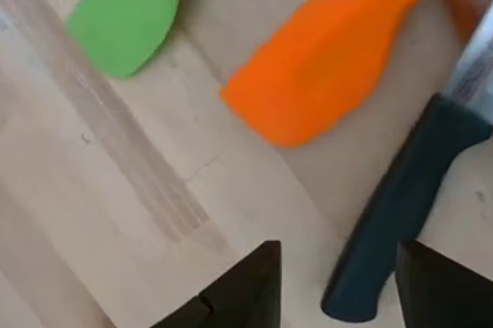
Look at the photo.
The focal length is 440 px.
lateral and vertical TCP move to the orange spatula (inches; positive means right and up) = (-0.3, 1.4)
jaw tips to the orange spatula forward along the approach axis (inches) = 2.5
